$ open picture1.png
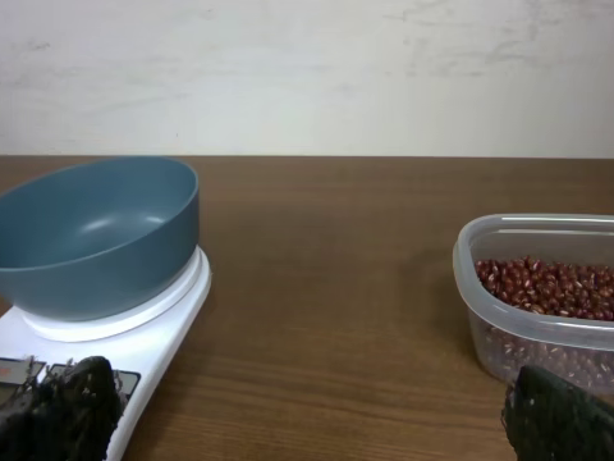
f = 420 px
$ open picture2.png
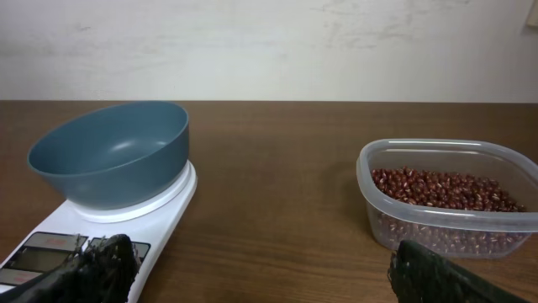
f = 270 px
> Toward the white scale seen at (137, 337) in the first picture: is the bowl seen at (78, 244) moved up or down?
Down
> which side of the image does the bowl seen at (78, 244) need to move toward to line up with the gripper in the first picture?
Right
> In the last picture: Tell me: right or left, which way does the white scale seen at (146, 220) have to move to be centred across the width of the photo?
Right
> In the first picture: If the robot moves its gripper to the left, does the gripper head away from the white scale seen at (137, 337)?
Nope
